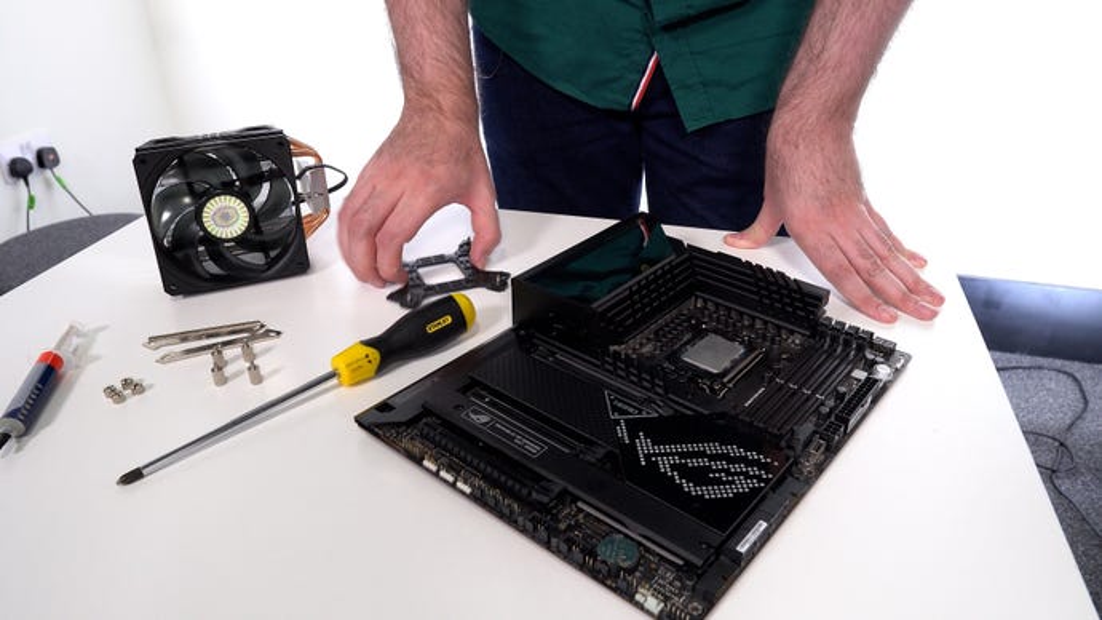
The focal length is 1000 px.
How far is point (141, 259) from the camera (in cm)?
85.0
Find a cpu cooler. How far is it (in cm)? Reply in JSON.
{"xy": [230, 206], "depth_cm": 76.6}
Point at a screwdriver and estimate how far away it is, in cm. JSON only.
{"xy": [347, 366], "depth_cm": 66.7}
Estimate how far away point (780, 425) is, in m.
0.600
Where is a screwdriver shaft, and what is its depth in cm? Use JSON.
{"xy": [218, 432], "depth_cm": 62.5}
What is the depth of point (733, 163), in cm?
97.6
